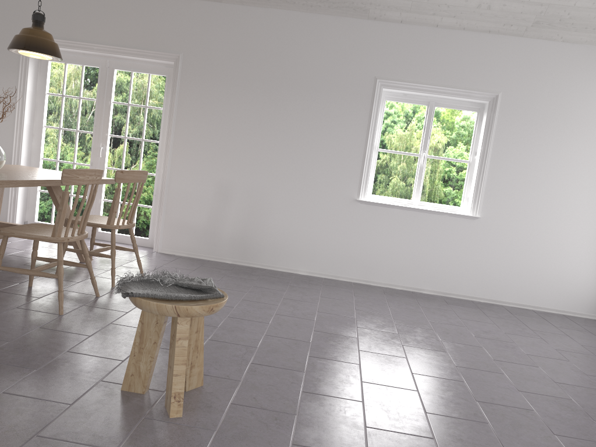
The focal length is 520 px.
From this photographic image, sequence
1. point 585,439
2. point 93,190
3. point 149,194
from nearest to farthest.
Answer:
point 585,439
point 93,190
point 149,194

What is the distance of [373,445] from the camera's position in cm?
212

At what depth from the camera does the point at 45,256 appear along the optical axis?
4.63 metres

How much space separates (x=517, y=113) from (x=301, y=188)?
2.26 m

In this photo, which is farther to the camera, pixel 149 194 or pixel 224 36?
pixel 149 194

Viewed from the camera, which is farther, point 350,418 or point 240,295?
point 240,295

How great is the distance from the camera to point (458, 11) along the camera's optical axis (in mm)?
4880

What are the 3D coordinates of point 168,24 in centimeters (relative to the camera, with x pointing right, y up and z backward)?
(-133, 205, -530)

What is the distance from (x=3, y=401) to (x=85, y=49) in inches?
171

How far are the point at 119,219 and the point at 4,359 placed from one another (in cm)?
173

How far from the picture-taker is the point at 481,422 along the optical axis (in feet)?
8.15

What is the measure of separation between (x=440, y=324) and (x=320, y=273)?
1.56 meters

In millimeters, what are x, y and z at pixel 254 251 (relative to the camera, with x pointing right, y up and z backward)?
(-457, -297, -5438)

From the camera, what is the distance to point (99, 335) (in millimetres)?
2912

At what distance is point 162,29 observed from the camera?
5.31 meters

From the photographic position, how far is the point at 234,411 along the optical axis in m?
2.25

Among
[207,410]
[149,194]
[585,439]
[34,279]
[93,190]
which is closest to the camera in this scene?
[207,410]

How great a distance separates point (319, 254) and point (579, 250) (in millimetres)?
2602

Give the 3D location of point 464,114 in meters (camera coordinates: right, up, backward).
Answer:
(1.71, 1.12, -5.33)

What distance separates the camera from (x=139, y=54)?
212 inches

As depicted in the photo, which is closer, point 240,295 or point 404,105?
point 240,295

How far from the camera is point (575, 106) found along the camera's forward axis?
503cm

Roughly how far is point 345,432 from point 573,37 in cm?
451
